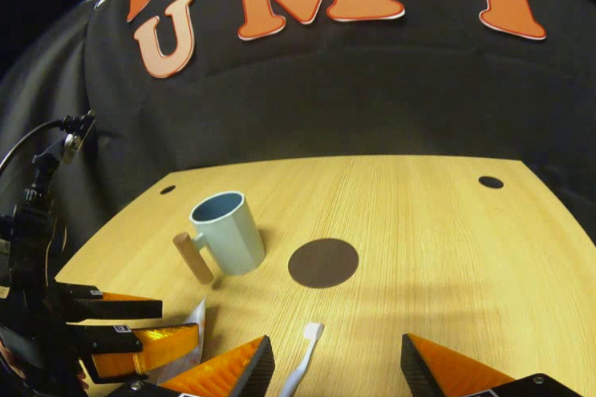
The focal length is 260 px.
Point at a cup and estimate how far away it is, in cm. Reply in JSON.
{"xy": [221, 220], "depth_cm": 22.3}
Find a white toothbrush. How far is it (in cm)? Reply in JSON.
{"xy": [314, 328], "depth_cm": 20.3}
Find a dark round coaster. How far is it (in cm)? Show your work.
Location: (325, 260)
Edges: (288, 263), (357, 263)
Size in pixels = 357 - 288 = 69 px
True size ~ 7.6 cm
Distance from the camera = focal length * true size / size in pixels = 260 * 7.6 / 69 = 28.6 cm
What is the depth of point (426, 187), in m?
0.406
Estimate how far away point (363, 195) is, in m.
0.400
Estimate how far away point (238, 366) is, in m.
0.103
